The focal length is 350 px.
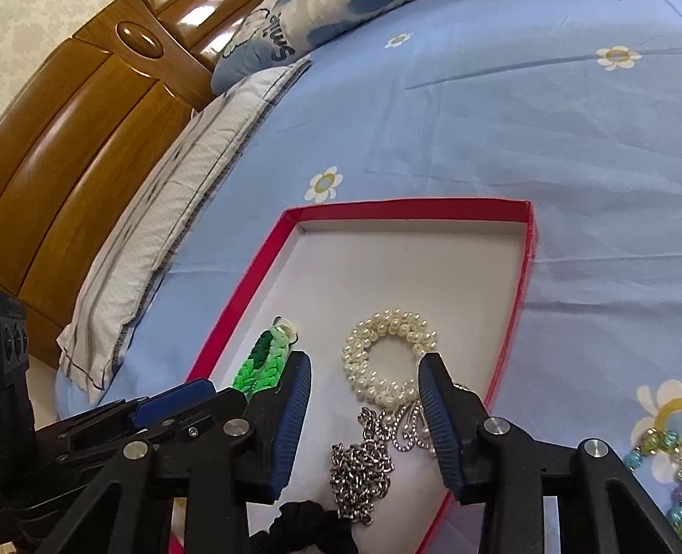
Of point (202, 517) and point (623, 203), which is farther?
point (623, 203)

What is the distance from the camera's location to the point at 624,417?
0.337 ft

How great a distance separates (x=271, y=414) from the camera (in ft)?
0.288

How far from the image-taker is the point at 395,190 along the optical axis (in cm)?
27.2

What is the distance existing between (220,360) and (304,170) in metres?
0.227

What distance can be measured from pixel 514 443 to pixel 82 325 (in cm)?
62.8

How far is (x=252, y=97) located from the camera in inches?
23.57

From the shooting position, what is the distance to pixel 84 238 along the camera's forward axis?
700 millimetres

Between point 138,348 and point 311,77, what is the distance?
54.5cm

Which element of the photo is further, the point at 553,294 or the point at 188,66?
the point at 188,66

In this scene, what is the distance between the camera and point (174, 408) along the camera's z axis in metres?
0.184

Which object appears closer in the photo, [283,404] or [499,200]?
[283,404]

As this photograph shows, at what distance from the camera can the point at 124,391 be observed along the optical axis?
372 mm

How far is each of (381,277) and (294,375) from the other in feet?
0.438

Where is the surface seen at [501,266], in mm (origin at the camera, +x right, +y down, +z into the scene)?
(90, -6, 182)

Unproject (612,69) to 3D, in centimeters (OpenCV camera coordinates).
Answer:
(22.7, -17.6, 18.6)

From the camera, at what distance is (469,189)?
226 millimetres

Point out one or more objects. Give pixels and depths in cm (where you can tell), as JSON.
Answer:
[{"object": "black scrunchie", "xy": [304, 545], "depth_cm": 14.1}, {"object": "silver chain", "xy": [357, 471]}, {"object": "pearl bracelet", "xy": [385, 355]}, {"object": "green braided bracelet", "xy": [264, 364]}, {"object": "wooden headboard", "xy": [69, 109]}]
